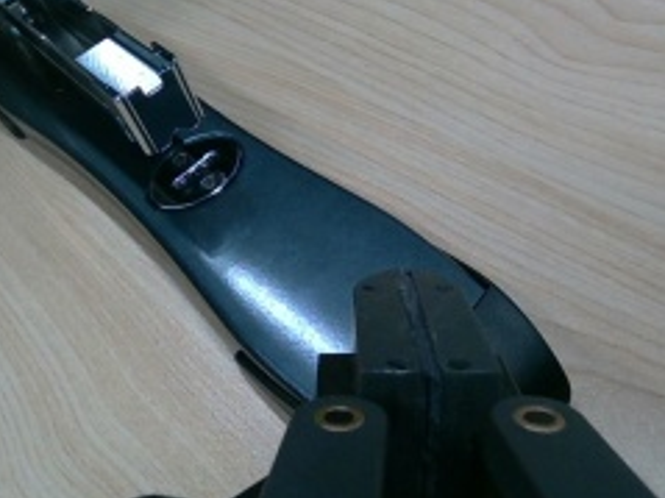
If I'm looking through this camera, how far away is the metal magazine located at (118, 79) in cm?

14.8 cm

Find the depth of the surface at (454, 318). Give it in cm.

8.1 cm

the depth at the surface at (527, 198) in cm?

15.8 cm

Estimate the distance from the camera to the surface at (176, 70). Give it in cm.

14.5 cm

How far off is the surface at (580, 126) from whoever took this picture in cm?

16.9 cm

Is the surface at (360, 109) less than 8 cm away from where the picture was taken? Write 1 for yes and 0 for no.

0

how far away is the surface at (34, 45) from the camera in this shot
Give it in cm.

17.6 cm

